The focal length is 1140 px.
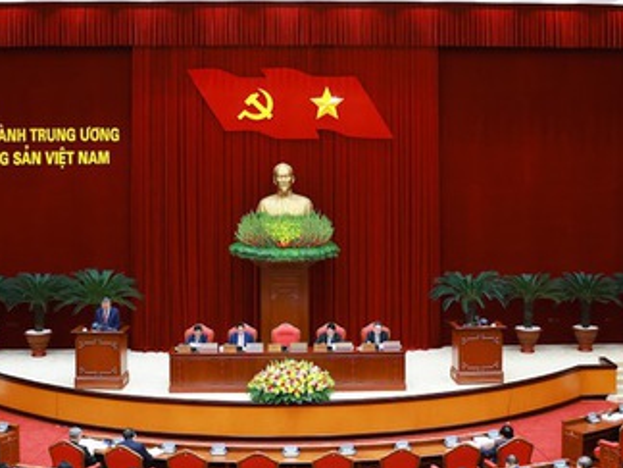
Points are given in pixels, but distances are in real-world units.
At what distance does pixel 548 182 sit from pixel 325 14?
4.72 m

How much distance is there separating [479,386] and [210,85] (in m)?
6.64

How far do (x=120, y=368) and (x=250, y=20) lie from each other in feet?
20.1

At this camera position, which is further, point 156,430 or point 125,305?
point 125,305

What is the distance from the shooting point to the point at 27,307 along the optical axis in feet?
61.4

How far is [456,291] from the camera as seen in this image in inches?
699

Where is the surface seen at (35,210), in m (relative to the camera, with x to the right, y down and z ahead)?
(-4.58, -0.38, 18.88)

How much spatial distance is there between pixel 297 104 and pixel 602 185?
212 inches

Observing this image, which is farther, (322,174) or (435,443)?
(322,174)

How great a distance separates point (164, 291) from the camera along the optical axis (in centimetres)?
1862

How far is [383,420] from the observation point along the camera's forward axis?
49.1 ft

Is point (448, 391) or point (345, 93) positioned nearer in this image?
point (448, 391)

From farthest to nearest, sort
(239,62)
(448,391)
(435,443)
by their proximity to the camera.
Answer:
(239,62), (448,391), (435,443)

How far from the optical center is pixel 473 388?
1559 centimetres

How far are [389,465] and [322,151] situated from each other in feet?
25.8

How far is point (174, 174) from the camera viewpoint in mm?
18570

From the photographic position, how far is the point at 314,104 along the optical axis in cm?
1872

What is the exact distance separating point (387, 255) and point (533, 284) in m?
2.42

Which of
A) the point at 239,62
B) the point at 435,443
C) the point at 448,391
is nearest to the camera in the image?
the point at 435,443

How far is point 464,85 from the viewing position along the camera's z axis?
754 inches

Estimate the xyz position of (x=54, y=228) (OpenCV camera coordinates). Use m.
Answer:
(-4.26, -0.10, 18.89)

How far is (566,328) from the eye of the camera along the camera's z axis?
63.2 ft

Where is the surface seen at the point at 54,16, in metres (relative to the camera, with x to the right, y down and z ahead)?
(-4.08, -3.45, 18.09)
